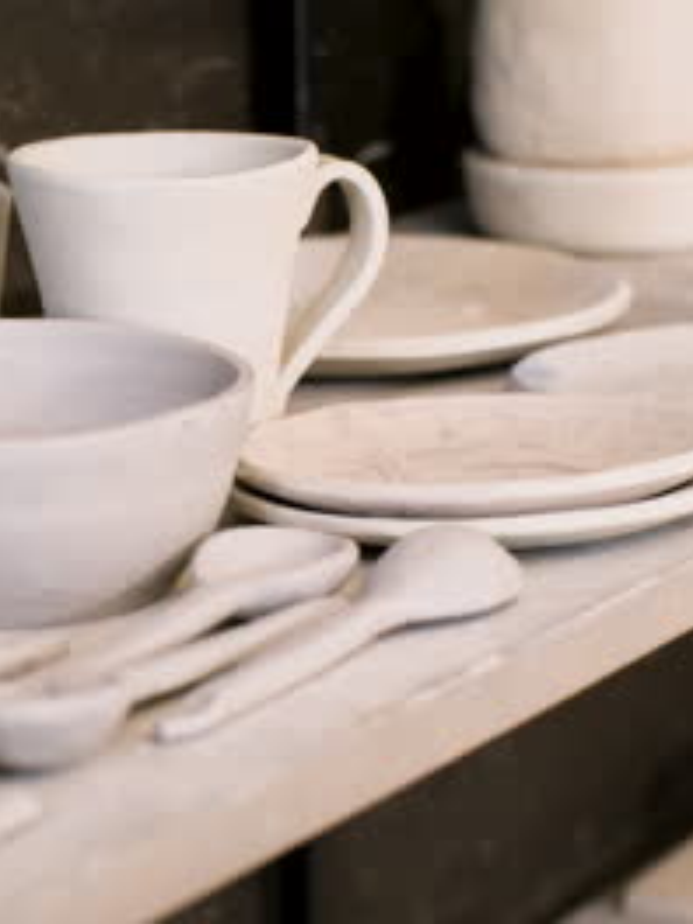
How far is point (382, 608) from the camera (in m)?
1.066
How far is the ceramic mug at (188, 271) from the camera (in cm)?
115.5
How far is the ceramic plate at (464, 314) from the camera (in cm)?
139.4
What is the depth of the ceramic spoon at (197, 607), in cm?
107.2
